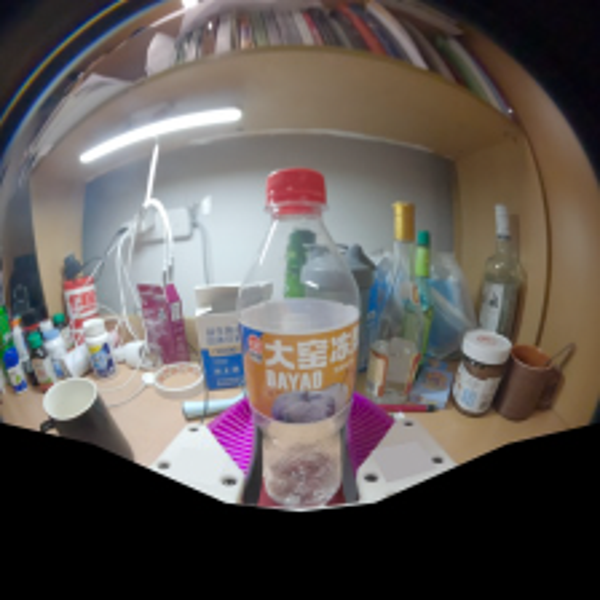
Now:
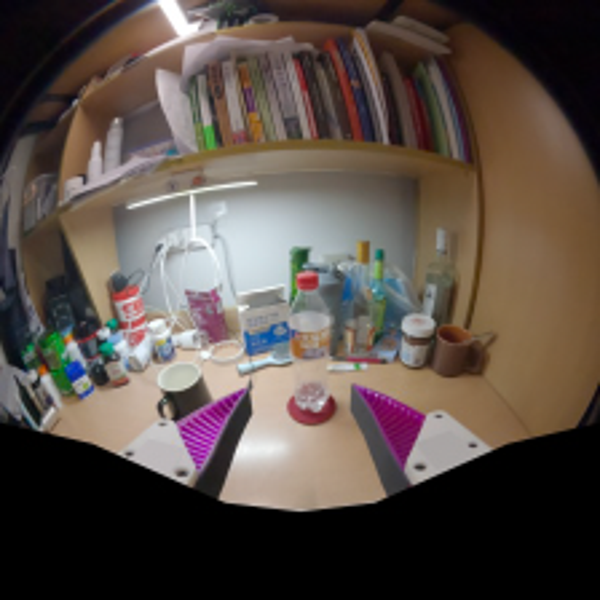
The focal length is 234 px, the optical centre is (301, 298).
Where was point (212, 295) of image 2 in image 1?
[167, 293]
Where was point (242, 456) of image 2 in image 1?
out of view
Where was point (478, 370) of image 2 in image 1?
[548, 405]
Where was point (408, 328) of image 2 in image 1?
[474, 350]
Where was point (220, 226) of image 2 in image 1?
[201, 210]
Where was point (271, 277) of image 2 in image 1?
[262, 282]
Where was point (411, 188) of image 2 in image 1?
[443, 180]
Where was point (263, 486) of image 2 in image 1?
out of view
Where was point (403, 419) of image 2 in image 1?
on the gripper
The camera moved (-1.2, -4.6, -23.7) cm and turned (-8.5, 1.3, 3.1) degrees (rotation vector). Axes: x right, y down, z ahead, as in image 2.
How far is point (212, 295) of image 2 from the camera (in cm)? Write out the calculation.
Match in image 1: (167, 293)
Lens distortion: too large to triangulate
Depth: about 58.5 cm
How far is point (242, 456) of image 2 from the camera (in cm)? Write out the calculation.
Match in image 1: out of view, so can't triangulate
Depth: about 30.8 cm
